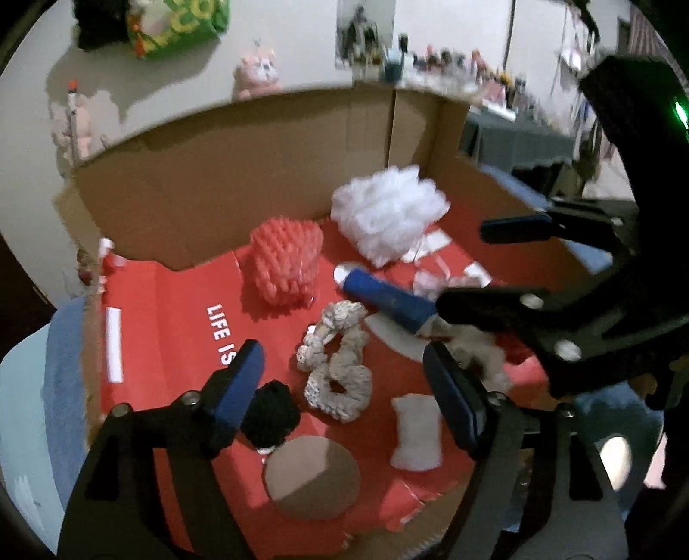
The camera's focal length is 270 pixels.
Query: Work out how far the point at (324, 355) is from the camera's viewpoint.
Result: 16.1 centimetres
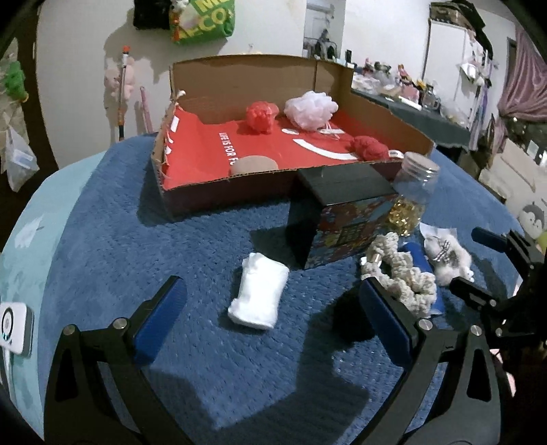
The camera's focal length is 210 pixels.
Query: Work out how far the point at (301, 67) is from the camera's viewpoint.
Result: 34.0 centimetres
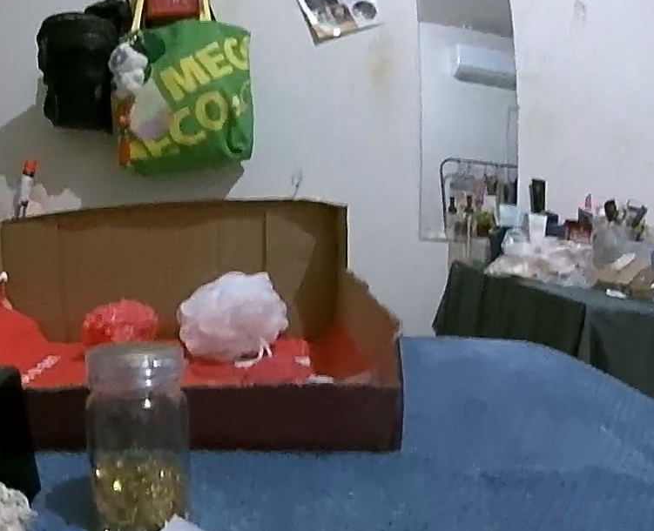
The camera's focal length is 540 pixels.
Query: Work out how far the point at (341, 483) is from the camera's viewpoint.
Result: 24.2 centimetres
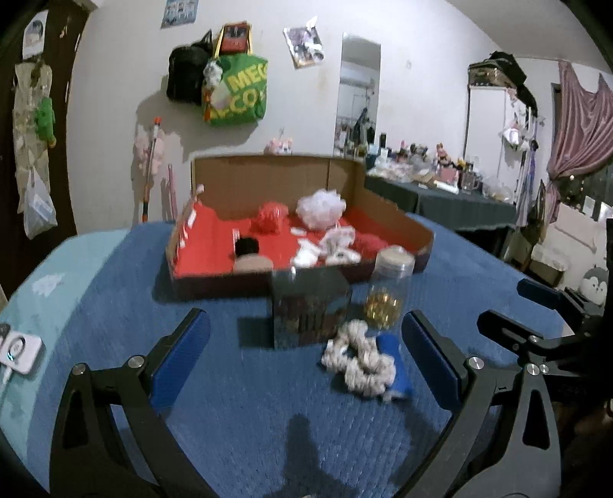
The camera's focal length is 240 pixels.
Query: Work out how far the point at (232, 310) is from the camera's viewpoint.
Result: 24.2 centimetres
